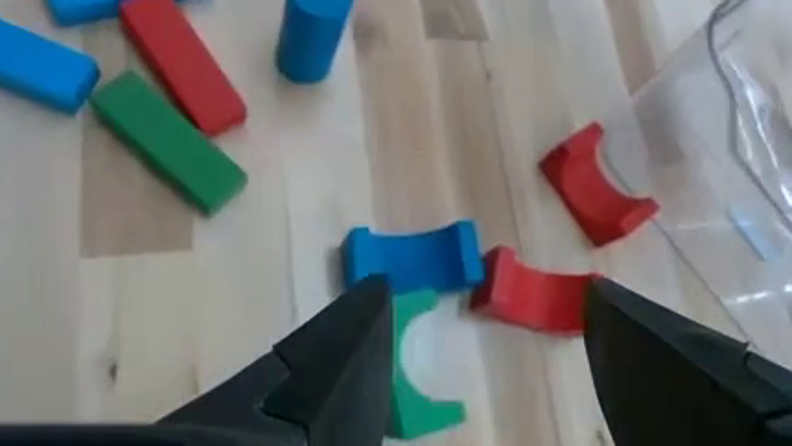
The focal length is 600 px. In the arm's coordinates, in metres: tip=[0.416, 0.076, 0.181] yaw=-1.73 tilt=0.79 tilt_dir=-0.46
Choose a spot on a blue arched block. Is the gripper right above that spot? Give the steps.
Blue arched block: pixel (413, 255)
Spot straight below the gripper: (352, 383)
Gap right in the picture ≈ 0.025 m
Gap up in the picture ≈ 0.061 m
Picture right, in the arm's axes = (cos(yaw), sin(yaw)) = (cos(-1.73), sin(-1.73)) = (-0.159, -0.987)
Picture up, in the arm's axes = (-sin(yaw), cos(yaw)) = (0.987, -0.159)
Move = gap right × picture right + gap up × picture up = 0.025 × (-0.159, -0.987) + 0.061 × (0.987, -0.159) = (0.056, -0.034) m
New position = tip + move = (0.416, 0.076) + (0.056, -0.034) = (0.472, 0.042) m
Distance to move = √(0.056² + (-0.034)²) = 0.066 m
Lined up (within 0.02 m)? 0.066 ≥ 0.02, so no
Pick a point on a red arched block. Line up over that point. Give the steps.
Red arched block: pixel (535, 292)
Spot straight below the gripper: (352, 383)
Gap right in the picture ≈ 0.090 m
Gap up in the picture ≈ 0.047 m
Picture right, in the arm's axes = (cos(yaw), sin(yaw)) = (cos(-1.73), sin(-1.73)) = (-0.159, -0.987)
Picture up, in the arm's axes = (-sin(yaw), cos(yaw)) = (0.987, -0.159)
Move = gap right × picture right + gap up × picture up = 0.090 × (-0.159, -0.987) + 0.047 × (0.987, -0.159) = (0.032, -0.096) m
New position = tip + move = (0.416, 0.076) + (0.032, -0.096) = (0.448, -0.020) m
Distance to move = √(0.032² + (-0.096)²) = 0.101 m
Lined up before moving (within 0.02 m)? 0.101 ≥ 0.02, so no
